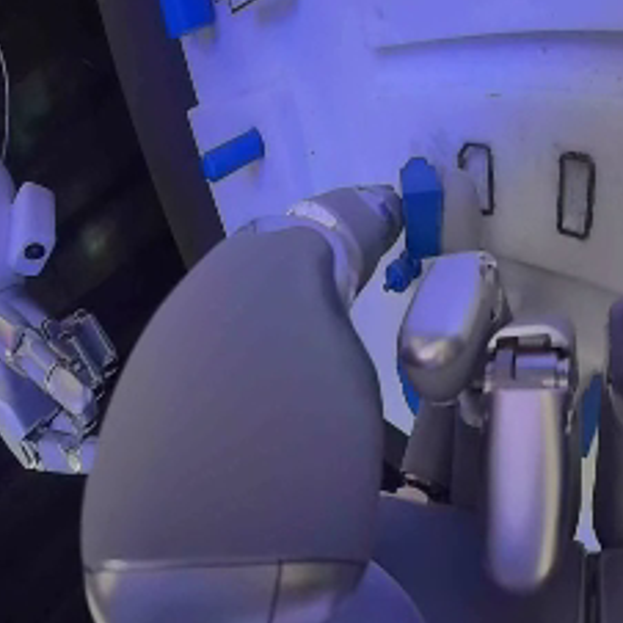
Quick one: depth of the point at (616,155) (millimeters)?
About 80 millimeters.
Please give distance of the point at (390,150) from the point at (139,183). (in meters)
Around 1.222 meters.
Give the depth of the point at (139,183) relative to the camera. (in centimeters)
The camera is 117.4 centimeters from the point at (139,183).
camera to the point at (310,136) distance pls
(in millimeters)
Somewhere near 207 millimeters.
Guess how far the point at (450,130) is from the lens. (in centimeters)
The camera is 12.4 centimeters from the point at (450,130).
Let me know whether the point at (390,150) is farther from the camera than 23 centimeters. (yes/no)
no
